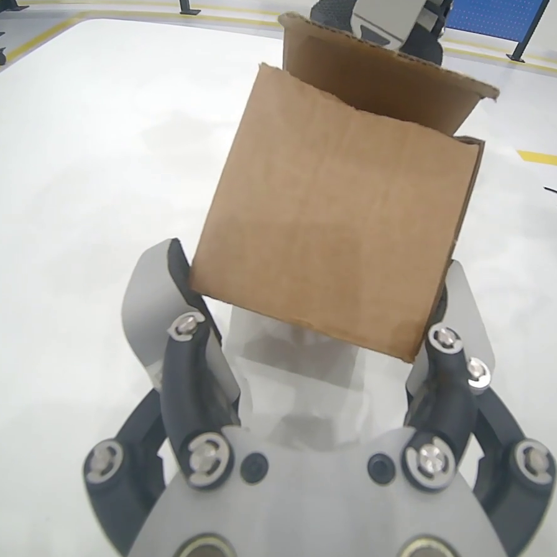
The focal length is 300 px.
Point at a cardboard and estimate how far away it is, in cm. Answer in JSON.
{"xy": [332, 222], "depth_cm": 10.0}
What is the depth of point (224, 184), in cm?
10.1
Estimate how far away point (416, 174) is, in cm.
10.0
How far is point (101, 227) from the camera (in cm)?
19.0
